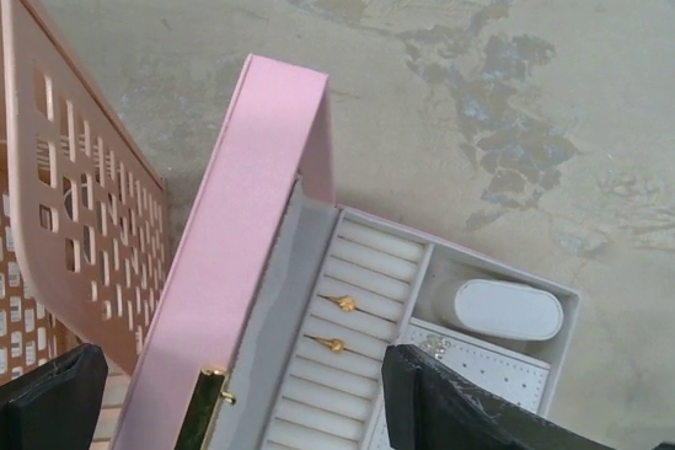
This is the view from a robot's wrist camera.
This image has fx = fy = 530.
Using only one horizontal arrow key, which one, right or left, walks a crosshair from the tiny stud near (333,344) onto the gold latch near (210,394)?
left
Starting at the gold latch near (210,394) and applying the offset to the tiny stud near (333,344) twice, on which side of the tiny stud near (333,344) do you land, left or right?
right
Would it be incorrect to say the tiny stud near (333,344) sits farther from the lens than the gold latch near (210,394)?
no
